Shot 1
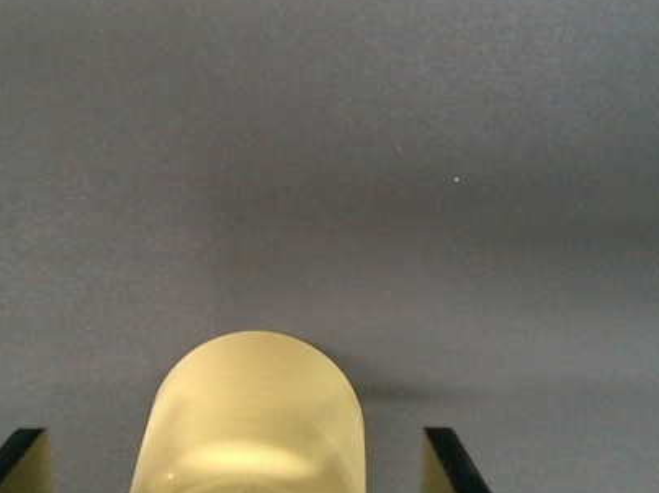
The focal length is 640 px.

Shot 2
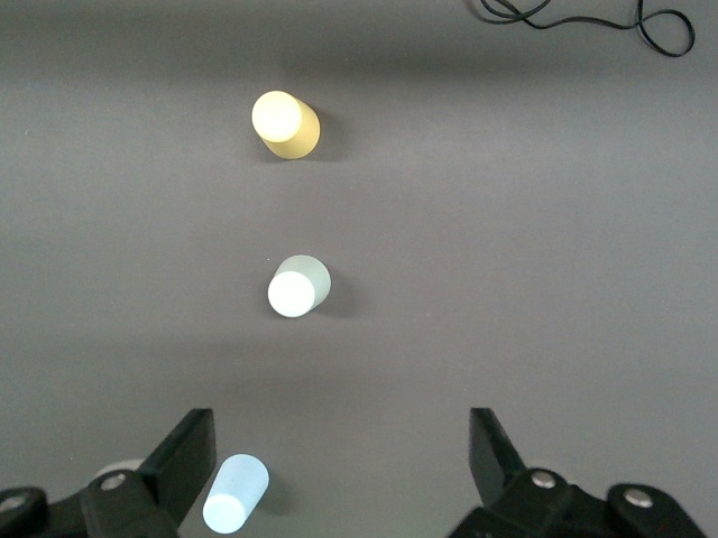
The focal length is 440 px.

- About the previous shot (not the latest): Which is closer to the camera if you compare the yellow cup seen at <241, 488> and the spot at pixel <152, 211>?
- The yellow cup seen at <241, 488>
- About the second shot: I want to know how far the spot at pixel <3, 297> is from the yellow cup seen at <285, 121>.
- About 49.9 cm
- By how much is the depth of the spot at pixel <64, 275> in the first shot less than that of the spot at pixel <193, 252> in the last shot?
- 38.5 cm
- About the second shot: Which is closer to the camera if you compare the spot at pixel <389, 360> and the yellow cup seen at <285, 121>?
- The yellow cup seen at <285, 121>
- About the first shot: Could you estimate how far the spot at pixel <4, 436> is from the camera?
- About 22.2 cm
